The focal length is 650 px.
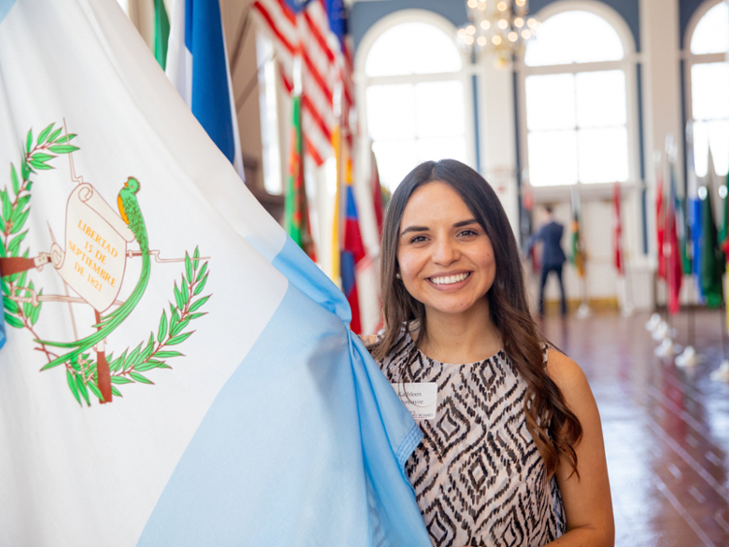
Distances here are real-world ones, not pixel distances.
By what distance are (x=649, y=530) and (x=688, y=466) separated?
1.07 meters

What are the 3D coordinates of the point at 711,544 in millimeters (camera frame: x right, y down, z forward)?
(1751, 1369, 3254)

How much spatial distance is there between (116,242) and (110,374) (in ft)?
0.77

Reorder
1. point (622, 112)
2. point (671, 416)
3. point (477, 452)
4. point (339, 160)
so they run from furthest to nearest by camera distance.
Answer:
point (622, 112)
point (671, 416)
point (339, 160)
point (477, 452)

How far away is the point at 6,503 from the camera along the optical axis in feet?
3.68

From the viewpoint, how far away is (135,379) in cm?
116

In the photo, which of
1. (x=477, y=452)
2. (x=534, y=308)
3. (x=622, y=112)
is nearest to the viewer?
(x=477, y=452)

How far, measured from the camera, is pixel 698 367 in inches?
293

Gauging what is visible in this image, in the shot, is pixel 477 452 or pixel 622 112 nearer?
pixel 477 452

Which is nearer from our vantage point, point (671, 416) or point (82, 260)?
point (82, 260)

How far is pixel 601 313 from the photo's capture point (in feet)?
43.2

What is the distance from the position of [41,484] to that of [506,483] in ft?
2.92

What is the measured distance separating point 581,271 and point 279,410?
12.9m

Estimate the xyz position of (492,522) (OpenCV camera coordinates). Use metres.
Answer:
(0.27, 0.52, 1.35)

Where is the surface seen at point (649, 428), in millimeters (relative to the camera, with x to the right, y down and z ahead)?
(2293, 1242, 5182)

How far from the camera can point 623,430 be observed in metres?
5.16

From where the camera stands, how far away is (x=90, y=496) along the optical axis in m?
1.14

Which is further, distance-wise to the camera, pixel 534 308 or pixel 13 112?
pixel 534 308

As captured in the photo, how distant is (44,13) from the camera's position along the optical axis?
116 centimetres

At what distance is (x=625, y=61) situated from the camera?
13.2m

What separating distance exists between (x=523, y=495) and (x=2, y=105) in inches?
49.0

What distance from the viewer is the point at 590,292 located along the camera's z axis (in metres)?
13.8

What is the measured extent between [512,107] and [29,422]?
13.4 metres
